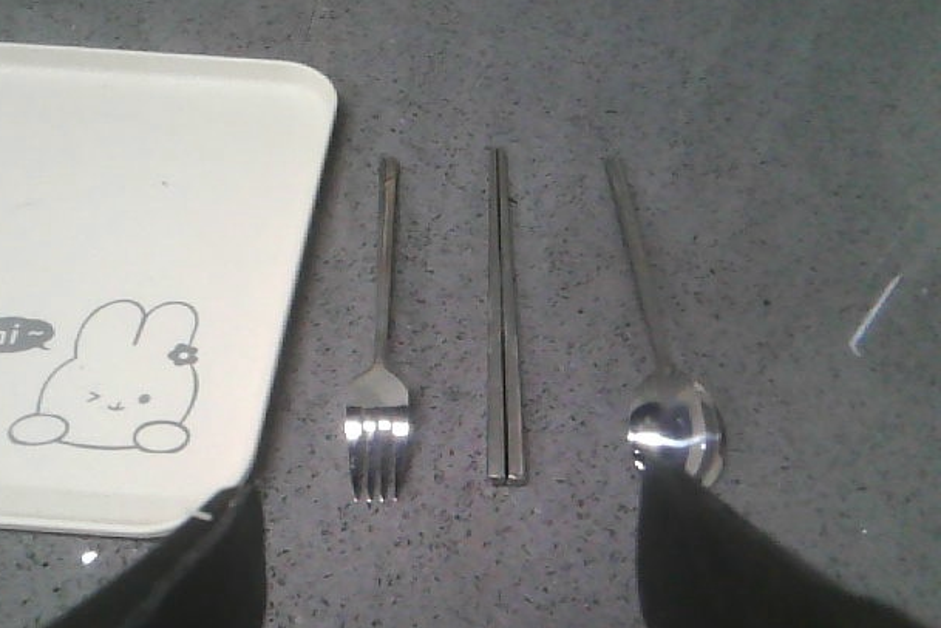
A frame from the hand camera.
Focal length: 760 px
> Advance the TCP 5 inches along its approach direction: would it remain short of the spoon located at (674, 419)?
Yes
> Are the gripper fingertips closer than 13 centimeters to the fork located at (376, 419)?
No
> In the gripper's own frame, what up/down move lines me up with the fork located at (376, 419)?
Down 6.4 centimeters
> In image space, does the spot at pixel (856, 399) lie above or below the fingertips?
Above
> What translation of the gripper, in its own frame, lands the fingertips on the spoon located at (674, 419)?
Right 8.7 centimeters; down 6.7 centimeters; forward 17.0 centimeters
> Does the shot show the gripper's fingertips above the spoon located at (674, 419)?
No
